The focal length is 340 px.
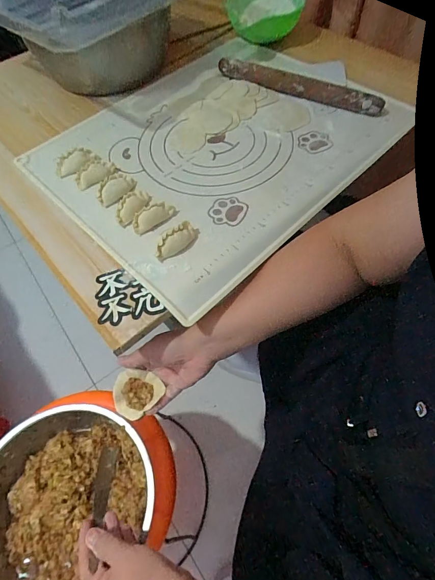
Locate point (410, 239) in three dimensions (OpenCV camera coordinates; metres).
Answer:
(0.199, -0.052, 0.353)

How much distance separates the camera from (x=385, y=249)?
36.3cm

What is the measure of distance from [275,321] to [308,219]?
144 millimetres

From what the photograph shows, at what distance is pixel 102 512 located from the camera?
44.5 centimetres

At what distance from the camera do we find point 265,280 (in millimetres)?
399

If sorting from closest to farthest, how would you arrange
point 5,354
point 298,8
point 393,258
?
1. point 393,258
2. point 298,8
3. point 5,354

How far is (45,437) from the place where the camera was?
19.35 inches

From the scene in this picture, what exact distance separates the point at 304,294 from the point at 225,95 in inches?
15.35

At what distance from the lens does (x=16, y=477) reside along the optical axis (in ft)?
1.554

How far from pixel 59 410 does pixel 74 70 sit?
531 millimetres

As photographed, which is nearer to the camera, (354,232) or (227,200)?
(354,232)

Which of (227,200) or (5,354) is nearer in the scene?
(227,200)

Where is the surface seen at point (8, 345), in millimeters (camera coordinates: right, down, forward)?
(-570, 151, 935)

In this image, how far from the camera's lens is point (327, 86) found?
0.536 m

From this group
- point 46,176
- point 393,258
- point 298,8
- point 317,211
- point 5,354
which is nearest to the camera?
point 393,258

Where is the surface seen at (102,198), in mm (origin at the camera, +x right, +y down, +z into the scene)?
(-153, -122, 456)

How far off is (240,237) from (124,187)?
0.602ft

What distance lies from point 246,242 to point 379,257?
5.86 inches

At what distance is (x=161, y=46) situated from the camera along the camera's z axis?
63.2 cm

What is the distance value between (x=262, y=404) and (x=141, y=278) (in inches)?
22.26

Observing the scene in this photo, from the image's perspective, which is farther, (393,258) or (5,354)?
(5,354)

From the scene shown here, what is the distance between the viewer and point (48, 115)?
23.18 inches

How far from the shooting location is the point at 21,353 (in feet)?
3.121
